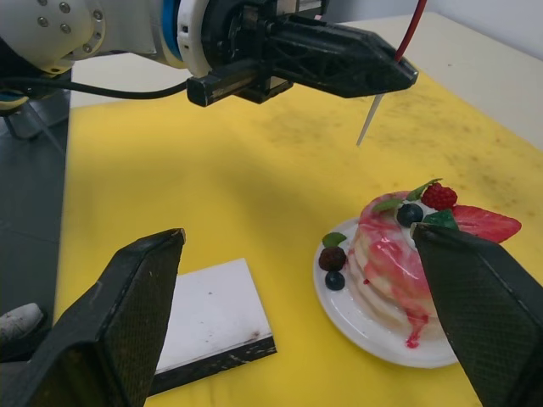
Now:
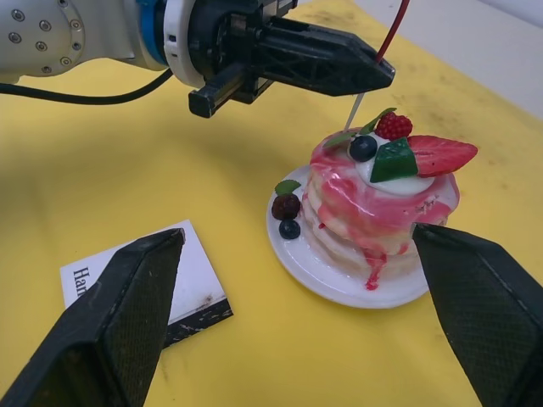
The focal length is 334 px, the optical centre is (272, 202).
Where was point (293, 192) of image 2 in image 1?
[339, 244]
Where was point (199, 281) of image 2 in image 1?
[250, 318]
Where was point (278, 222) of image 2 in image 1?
[324, 273]
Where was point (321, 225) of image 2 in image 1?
[366, 281]
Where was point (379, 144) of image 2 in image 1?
[425, 213]
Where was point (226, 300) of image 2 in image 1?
[271, 338]
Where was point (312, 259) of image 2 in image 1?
[355, 311]
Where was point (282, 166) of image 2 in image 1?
[332, 217]
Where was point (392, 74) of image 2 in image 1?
moved
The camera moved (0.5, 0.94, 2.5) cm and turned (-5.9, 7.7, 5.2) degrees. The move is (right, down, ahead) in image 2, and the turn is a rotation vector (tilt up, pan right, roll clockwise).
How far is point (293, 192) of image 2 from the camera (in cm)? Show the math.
In image 1: (339, 244)
Lens distortion: small
With the camera's turn undone = (339, 244) rotated by (5.9, -7.7, -5.2) degrees = (295, 205)
Disparity in y = 205 - 192 = 13 px
Pixels from centre = 205 - 202 = 3 px
Depth = (focal length · move down - pixels from centre · move ahead) / disparity = (334 · 0.94 - 3 · 2.5) / 13 = (313.96 - 7.5) / 13 = 306.46 / 13 = 23.6 cm
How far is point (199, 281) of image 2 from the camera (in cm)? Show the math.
In image 1: (250, 318)
Lens distortion: small
With the camera's turn undone = (250, 318) rotated by (5.9, -7.7, -5.2) degrees = (215, 286)
Disparity in x = 215 - 199 = 16 px
Pixels from centre = 215 - 272 = -57 px
Depth = (focal length · move right - pixels from centre · move ahead) / disparity = (334 · 0.5 - (-57) · 2.5) / 16 = (167 - (-142.5)) / 16 = 309.5 / 16 = 19.3 cm
